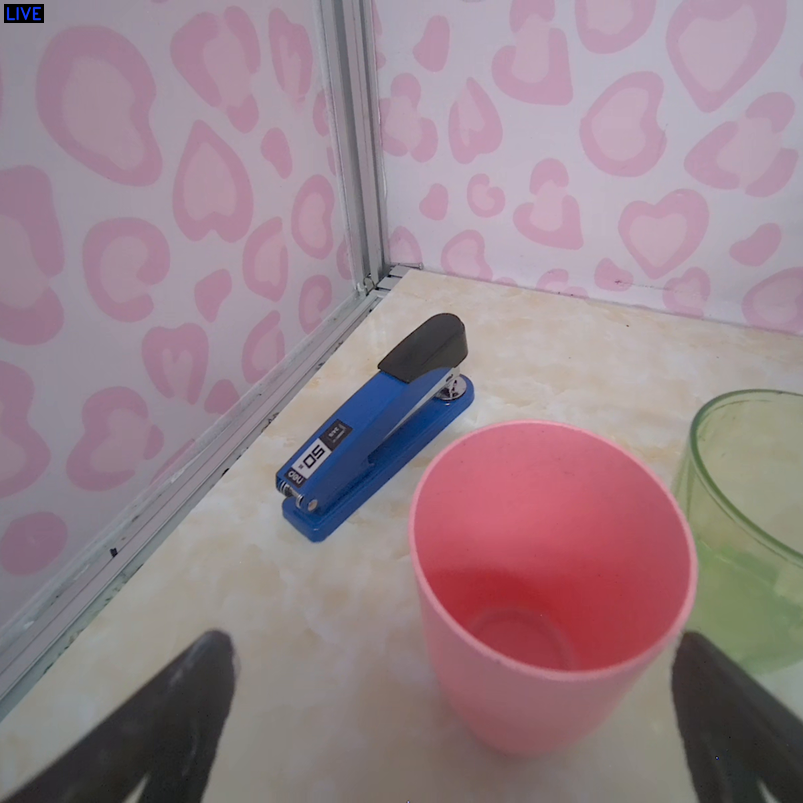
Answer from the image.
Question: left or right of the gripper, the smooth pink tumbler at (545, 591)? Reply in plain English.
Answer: Measured against the claw, the smooth pink tumbler at (545, 591) lies right.

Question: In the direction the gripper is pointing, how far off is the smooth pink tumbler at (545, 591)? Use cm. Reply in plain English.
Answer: The approach-axis offset between the TCP and the smooth pink tumbler at (545, 591) is 8.1 centimetres.

